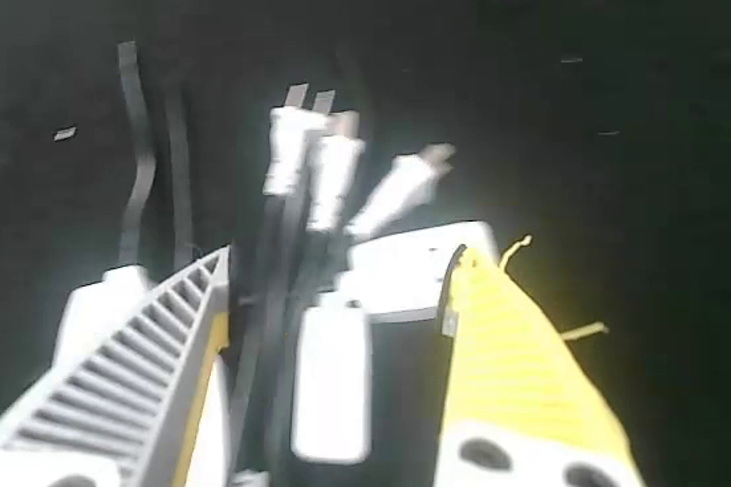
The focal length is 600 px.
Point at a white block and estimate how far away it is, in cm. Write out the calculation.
Pixel: (332, 376)
Endpoints: (330, 463), (333, 296)
Span in the image = sqrt((333 - 330)^2 + (463 - 296)^2) = 167 px
True span: about 5.6 cm
Depth = focal length * true span / span in the image = 600 * 5.6 / 167 = 20.1 cm
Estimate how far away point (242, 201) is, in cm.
26.3
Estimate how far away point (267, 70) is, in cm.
29.8
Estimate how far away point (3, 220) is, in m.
0.283
